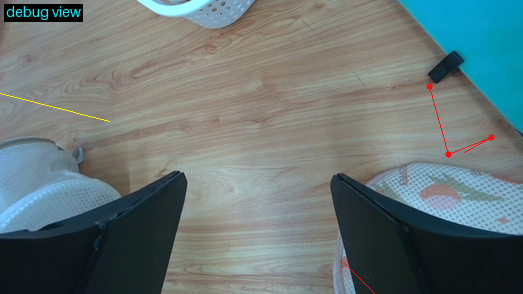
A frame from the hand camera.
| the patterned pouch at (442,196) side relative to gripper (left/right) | Right |
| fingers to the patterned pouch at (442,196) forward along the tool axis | 1 inch |
